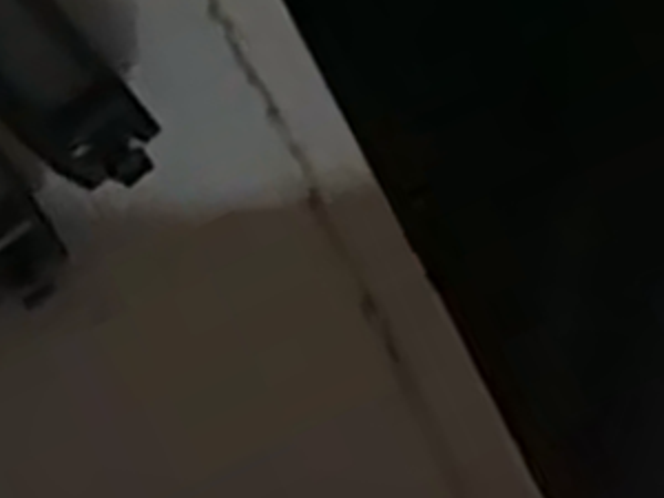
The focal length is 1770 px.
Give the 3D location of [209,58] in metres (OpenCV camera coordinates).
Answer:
(-0.020, -0.031, 0.293)

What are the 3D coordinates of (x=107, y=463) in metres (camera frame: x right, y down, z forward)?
(-0.037, 0.035, 0.287)

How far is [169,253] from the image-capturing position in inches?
11.44

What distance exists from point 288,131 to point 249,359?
3.8 centimetres

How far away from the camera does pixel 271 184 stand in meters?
0.292

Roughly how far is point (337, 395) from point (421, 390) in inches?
0.53

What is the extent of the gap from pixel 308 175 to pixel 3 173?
50 mm

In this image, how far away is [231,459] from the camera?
287 mm

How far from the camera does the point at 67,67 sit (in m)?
0.286

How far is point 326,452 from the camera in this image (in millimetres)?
287

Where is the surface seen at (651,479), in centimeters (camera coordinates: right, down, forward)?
(7.8, 5.7, 44.6)

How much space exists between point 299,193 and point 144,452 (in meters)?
0.049

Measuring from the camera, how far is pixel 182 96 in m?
0.292

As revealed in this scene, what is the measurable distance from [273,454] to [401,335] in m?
0.028

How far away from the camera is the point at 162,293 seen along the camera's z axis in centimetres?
29.0

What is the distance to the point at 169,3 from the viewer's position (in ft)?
0.969

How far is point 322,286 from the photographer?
0.955 ft

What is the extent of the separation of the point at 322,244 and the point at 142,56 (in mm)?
43
